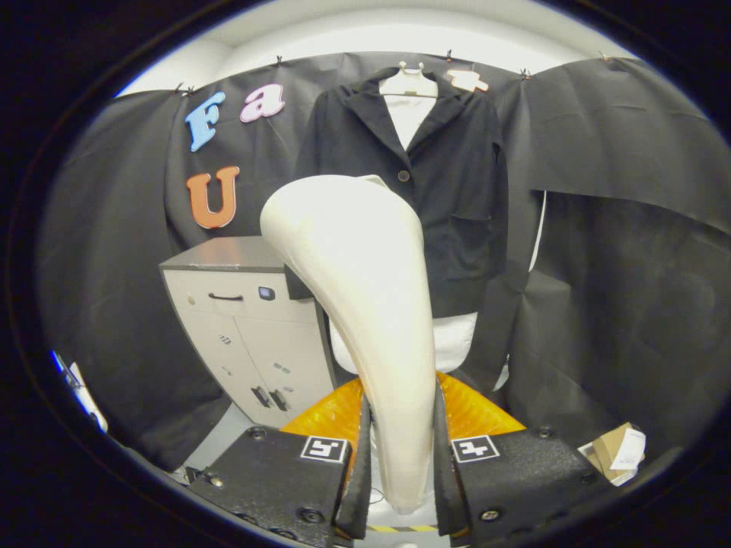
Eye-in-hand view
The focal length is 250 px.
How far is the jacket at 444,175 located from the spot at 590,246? 60.5 cm
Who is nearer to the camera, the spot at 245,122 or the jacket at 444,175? The jacket at 444,175
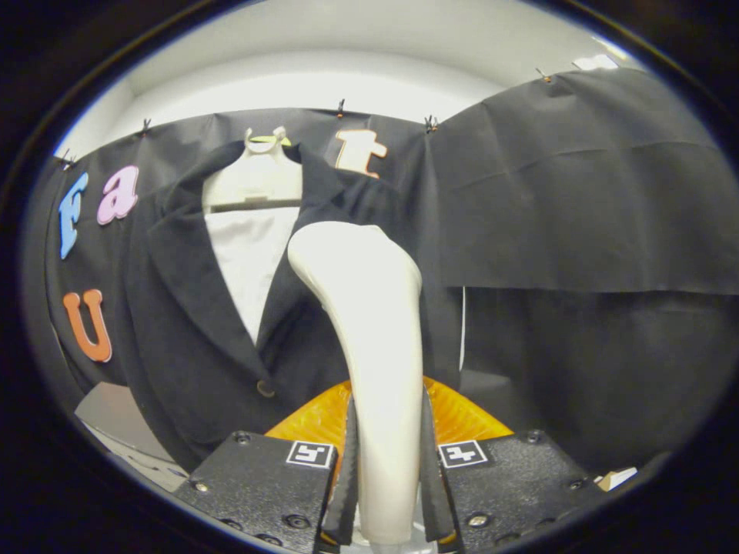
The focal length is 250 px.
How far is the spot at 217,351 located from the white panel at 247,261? 11.3 cm
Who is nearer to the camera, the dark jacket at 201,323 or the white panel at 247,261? The dark jacket
